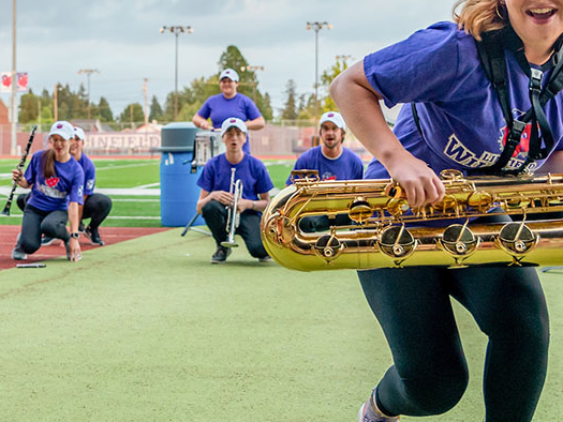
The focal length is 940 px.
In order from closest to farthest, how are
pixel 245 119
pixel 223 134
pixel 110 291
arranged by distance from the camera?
pixel 110 291
pixel 223 134
pixel 245 119

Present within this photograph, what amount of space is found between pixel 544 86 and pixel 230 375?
2459 millimetres

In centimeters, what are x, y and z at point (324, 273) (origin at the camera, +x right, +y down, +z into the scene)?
(36, 56, 873)

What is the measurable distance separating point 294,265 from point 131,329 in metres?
3.16

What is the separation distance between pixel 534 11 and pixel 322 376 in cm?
252

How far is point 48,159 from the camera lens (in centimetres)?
1038

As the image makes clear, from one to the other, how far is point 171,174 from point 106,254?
3.57 m

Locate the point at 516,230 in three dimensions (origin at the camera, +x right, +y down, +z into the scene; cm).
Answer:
(68, 5, 293)

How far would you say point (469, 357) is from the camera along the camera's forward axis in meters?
5.27

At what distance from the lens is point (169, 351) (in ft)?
17.4

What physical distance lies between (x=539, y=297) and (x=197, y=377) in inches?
85.7

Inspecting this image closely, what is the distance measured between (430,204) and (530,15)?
0.61 metres

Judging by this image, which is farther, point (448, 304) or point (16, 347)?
point (16, 347)

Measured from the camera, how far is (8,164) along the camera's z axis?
1549 inches

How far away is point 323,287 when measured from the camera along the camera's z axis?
7.71 metres

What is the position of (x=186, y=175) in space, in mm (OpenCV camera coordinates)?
(-1390, -517, 13649)

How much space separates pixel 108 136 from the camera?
174ft

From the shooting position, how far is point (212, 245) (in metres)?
11.1

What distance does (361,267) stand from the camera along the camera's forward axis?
298 centimetres

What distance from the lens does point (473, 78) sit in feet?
9.21

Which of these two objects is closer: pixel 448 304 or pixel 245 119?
pixel 448 304

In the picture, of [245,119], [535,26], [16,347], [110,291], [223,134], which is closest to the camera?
[535,26]

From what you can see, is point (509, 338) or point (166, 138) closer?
point (509, 338)
